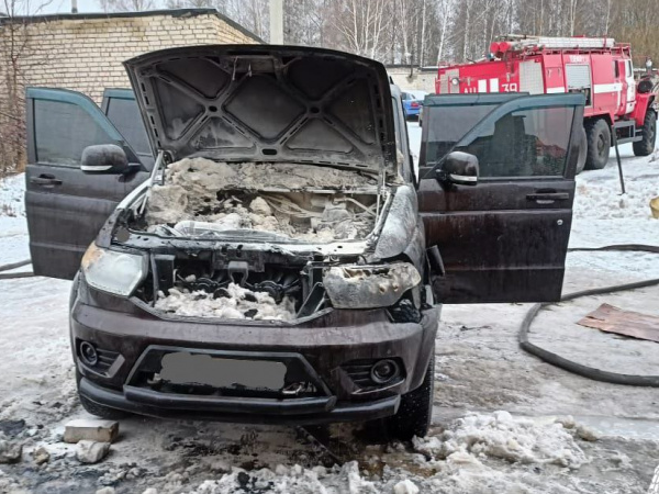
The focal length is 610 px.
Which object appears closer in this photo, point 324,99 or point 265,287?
point 265,287

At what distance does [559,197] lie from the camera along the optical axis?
3.90 meters

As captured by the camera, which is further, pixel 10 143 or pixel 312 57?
pixel 10 143

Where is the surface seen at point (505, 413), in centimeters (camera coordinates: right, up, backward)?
(92, -87, -323)

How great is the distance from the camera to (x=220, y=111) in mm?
3832

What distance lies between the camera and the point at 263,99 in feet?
12.4

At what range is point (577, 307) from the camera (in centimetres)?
555

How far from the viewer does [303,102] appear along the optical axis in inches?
147

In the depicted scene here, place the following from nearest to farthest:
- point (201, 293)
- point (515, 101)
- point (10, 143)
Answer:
point (201, 293), point (515, 101), point (10, 143)

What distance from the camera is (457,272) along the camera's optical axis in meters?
3.98

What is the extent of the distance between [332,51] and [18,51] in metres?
14.0

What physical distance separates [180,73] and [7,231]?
606cm

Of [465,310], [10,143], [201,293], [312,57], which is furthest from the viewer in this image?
[10,143]

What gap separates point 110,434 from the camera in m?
2.92

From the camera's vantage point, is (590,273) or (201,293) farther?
(590,273)

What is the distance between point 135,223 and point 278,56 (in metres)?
1.22

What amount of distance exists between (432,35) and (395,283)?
152 ft

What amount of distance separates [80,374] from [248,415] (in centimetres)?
90

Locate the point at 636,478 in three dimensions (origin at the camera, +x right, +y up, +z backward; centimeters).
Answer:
(140, -105, -283)

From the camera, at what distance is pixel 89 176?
4.30 m

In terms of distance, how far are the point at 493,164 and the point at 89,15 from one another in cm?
1309

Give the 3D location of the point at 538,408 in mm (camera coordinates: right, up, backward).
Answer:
(1198, -929, -3545)

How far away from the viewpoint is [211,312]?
103 inches
